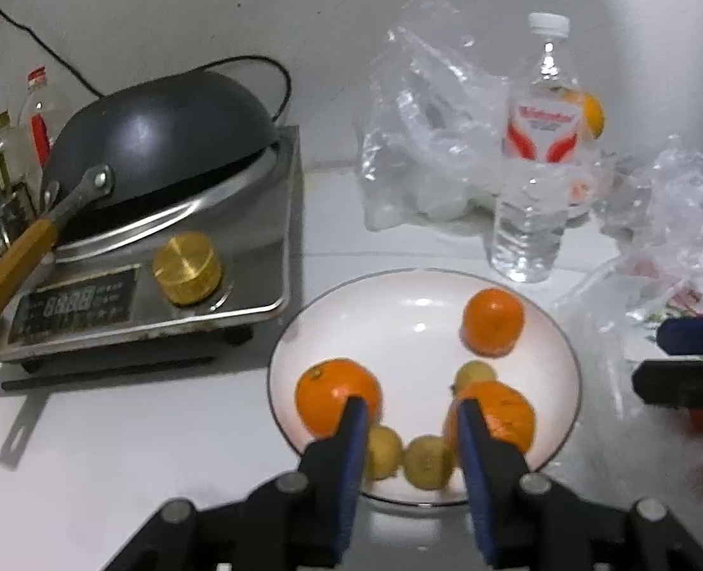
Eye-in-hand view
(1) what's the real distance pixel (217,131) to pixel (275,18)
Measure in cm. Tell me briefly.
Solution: approx 27.9 cm
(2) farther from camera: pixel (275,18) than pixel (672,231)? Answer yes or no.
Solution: Yes.
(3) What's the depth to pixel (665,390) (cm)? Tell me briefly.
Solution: 10.7 cm, roughly.
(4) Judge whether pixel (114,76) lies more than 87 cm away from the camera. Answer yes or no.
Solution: No.
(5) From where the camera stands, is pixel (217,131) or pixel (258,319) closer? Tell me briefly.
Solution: Pixel (258,319).
